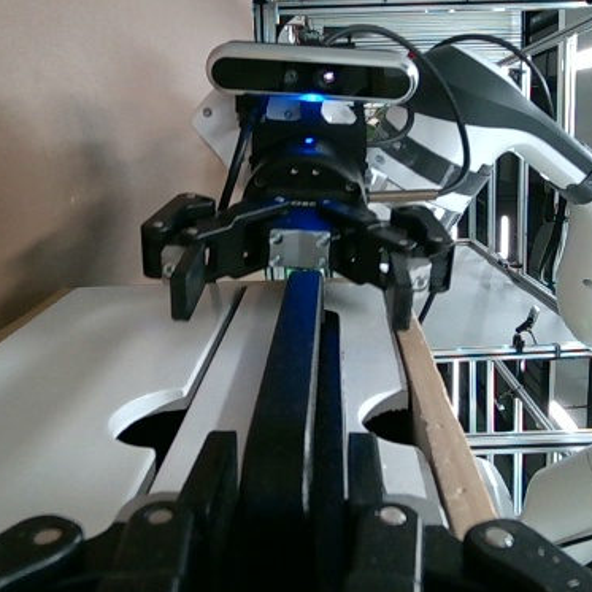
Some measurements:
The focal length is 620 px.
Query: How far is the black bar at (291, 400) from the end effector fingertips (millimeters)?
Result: 20 millimeters.
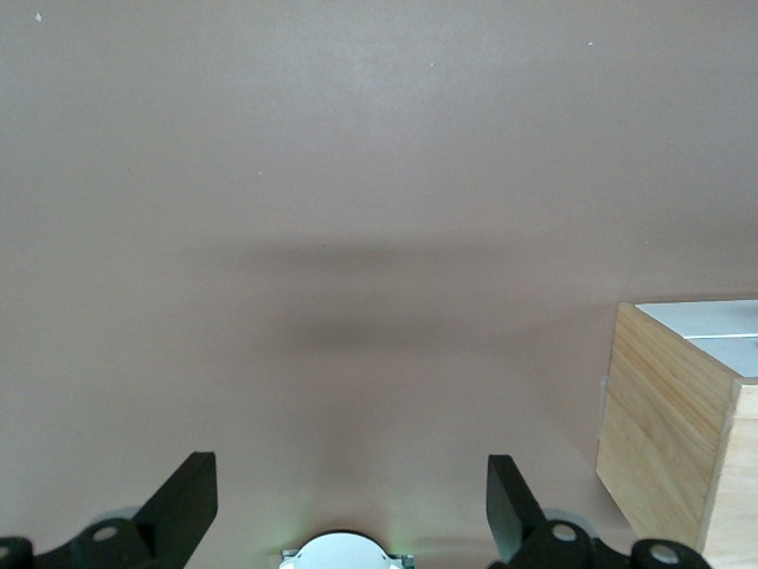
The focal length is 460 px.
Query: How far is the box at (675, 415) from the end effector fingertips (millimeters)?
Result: 429 millimeters.
